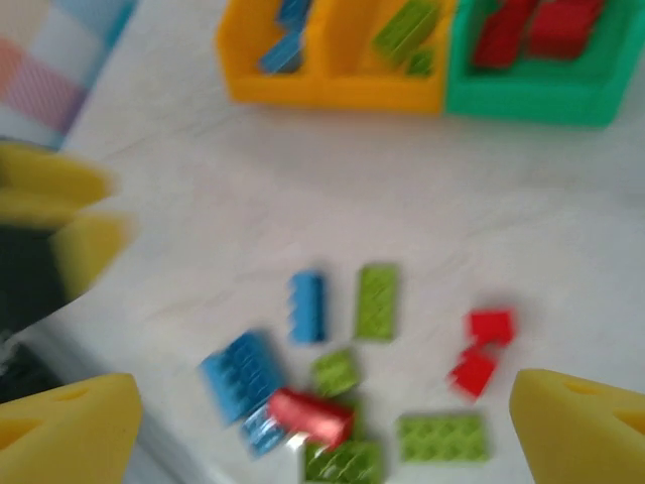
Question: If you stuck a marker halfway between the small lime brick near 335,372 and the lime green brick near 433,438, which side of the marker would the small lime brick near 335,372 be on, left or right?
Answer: left

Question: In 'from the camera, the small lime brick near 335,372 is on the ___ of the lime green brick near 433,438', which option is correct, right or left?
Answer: left

